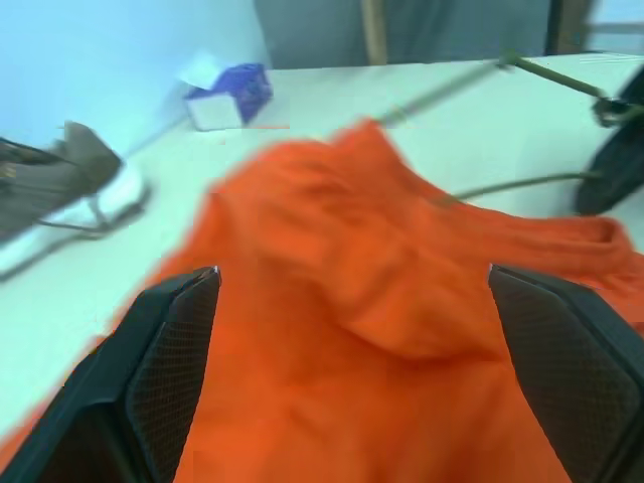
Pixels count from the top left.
Please compare the surface at <599, 464> and the surface at <561, 259> and say which is nearer to the camera. Answer in a sentence. The surface at <599, 464> is closer.
What's the distance from my viewpoint to the surface at <614, 266>? Report lengths in mm. Tell me briefly. Depth: 251 millimeters.
dist the surface at <599, 464> to the surface at <167, 318>? Report lengths in mm. Tell me briefly. Best guess: 76 millimeters.
Is the surface at <66, 260> nearer to the point the photo was taken from than the surface at <557, 394>? no
